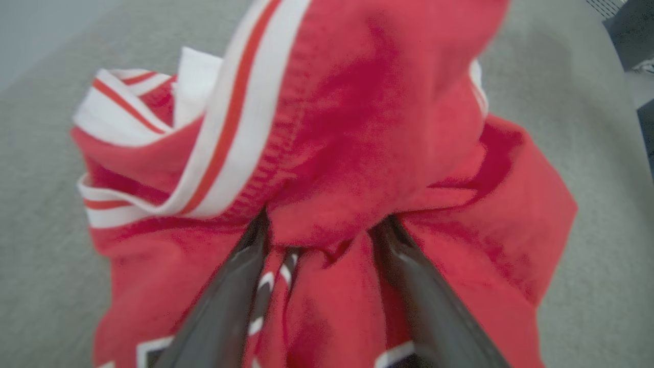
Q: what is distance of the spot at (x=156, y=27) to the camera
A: approximately 16.5 centimeters
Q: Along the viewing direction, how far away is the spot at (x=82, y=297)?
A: approximately 9.4 centimeters
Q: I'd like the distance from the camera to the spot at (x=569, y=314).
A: approximately 10.7 centimeters
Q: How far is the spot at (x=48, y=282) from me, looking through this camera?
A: approximately 9.6 centimeters
